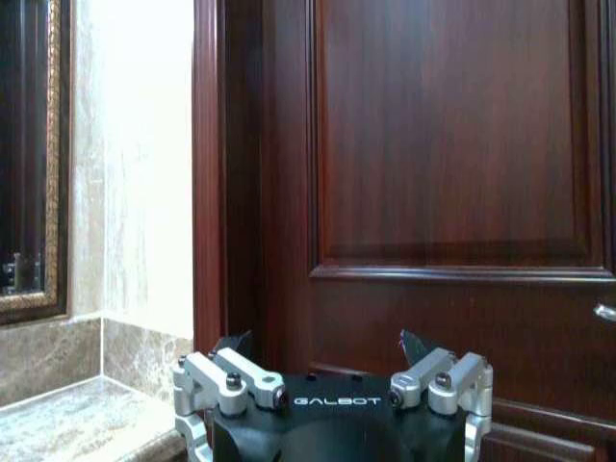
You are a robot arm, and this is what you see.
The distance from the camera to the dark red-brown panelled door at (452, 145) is 46.3 cm.
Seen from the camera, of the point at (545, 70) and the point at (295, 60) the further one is the point at (295, 60).
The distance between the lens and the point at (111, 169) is 81.7 cm.
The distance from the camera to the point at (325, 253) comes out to 57.9 cm.
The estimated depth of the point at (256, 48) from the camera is 65.0 cm.
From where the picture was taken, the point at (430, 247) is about 47.9 cm away.
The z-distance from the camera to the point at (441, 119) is 47.1 cm.
